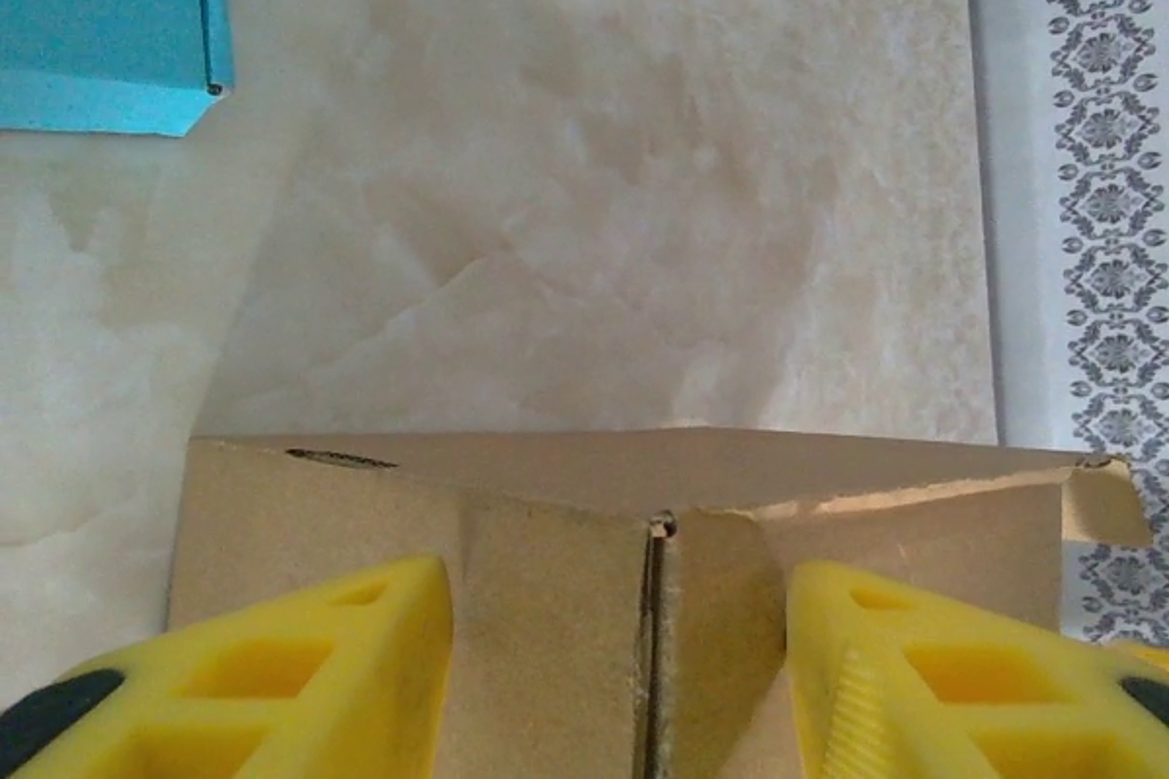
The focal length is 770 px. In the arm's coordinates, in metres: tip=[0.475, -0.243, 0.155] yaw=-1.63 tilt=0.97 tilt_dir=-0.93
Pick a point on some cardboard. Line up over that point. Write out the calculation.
Cardboard: pixel (619, 563)
Going straight down, the gripper lands at: (616, 597)
Error right in the picture ≈ -0.008 m
Error up in the picture ≈ 0.007 m
Picture right, in the arm's axes = (cos(yaw), sin(yaw)) = (cos(-1.63), sin(-1.63)) = (-0.059, -0.998)
Picture up, in the arm's axes = (-sin(yaw), cos(yaw)) = (0.998, -0.059)
Move = error right × picture right + error up × picture up = -0.008 × (-0.059, -0.998) + 0.007 × (0.998, -0.059) = (0.007, 0.008) m
Target = tip + move = (0.475, -0.243) + (0.007, 0.008) = (0.482, -0.235) m
Distance to move = √(0.007² + 0.008²) = 0.011 m
Lined up before the move (within 0.02 m)? 0.011 < 0.02, so yes
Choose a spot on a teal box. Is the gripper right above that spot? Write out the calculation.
Teal box: pixel (112, 8)
Going straight down, the gripper lands at: (616, 597)
Error right in the picture ≈ -0.033 m
Error up in the picture ≈ 0.099 m
Picture right, in the arm's axes = (cos(yaw), sin(yaw)) = (cos(-1.63), sin(-1.63)) = (-0.059, -0.998)
Picture up, in the arm's axes = (-sin(yaw), cos(yaw)) = (0.998, -0.059)
Move = error right × picture right + error up × picture up = -0.033 × (-0.059, -0.998) + 0.099 × (0.998, -0.059) = (0.101, 0.027) m
Target = tip + move = (0.475, -0.243) + (0.101, 0.027) = (0.576, -0.216) m
Distance to move = √(0.101² + 0.027²) = 0.105 m
Lined up (within 0.02 m)? 0.105 ≥ 0.02, so no
